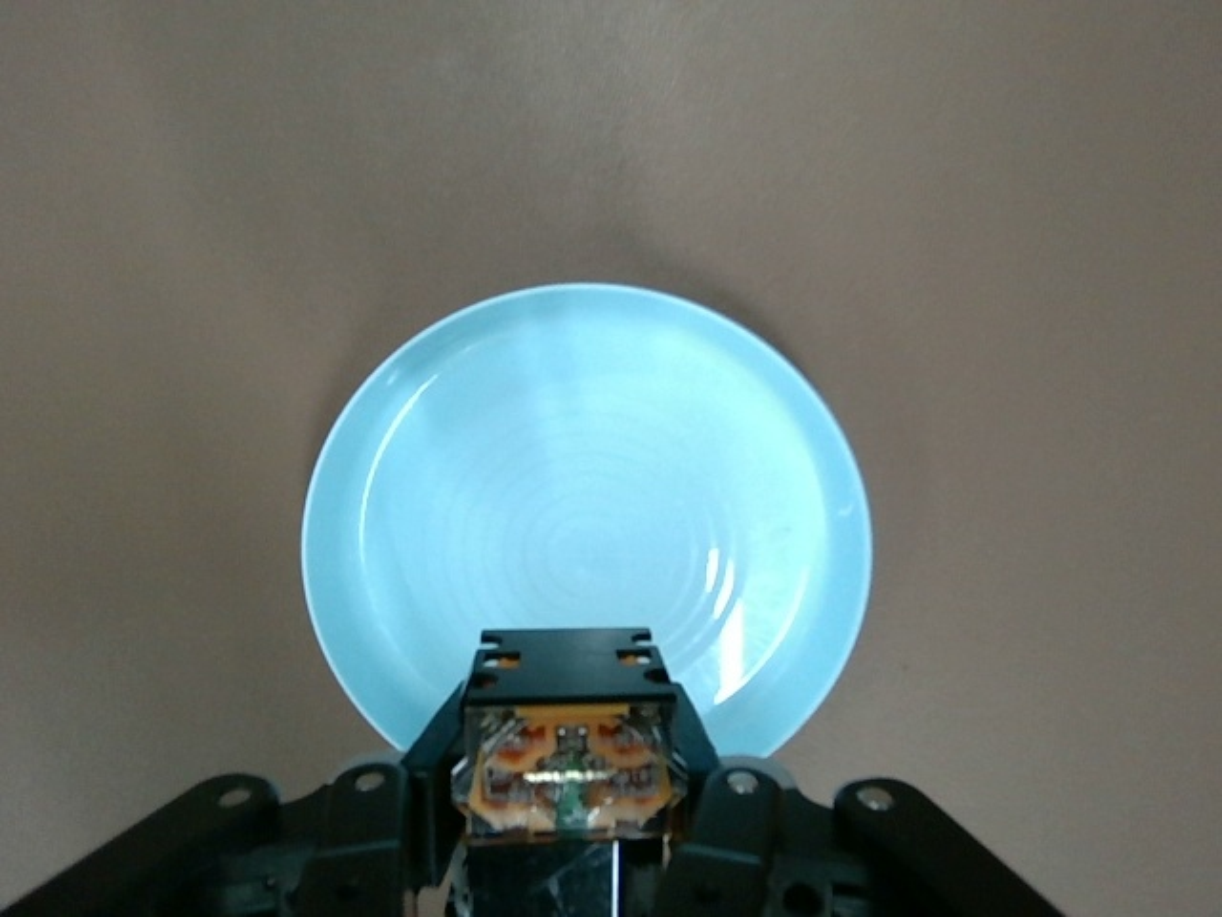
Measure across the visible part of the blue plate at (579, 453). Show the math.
Real span ≈ 18.3 cm
Edges: (306, 513), (868, 523)
Span in the image = √((868 - 306)² + (523 - 513)²) = 562 px
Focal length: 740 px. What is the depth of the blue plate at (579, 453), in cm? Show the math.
Depth = focal length × real span / span in the image = 740 × 18.3 / 562 = 24.1 cm
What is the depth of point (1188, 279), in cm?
24.2
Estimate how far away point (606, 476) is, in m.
0.25
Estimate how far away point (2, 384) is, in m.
0.24
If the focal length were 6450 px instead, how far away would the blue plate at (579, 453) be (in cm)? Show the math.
Depth = focal length × real span / span in the image = 6450 × 18.3 / 562 = 210.0 cm
